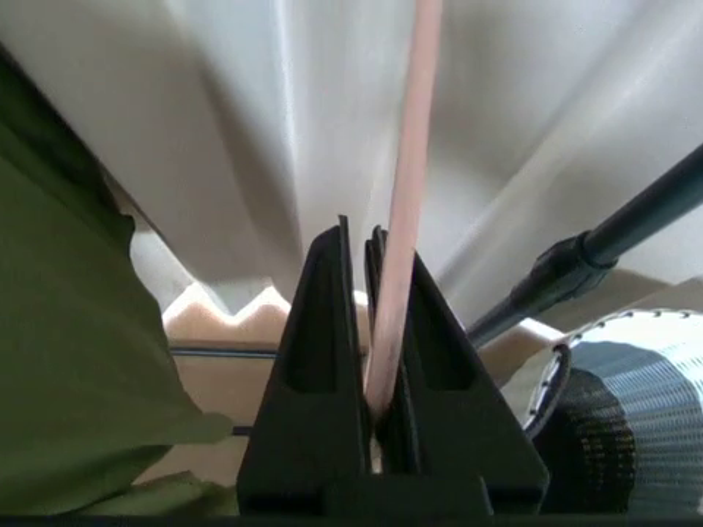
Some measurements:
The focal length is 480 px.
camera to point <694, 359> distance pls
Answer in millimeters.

It's about 810 millimeters away.

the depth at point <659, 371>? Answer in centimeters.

The camera is 86.9 centimeters from point <659, 371>.

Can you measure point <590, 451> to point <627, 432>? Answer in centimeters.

It comes to 8.5 centimeters.

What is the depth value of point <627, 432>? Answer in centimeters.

The camera is 95.4 centimeters from point <627, 432>.

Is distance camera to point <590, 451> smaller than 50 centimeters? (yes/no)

no

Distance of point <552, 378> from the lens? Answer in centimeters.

Somewhere near 59.0 centimeters.

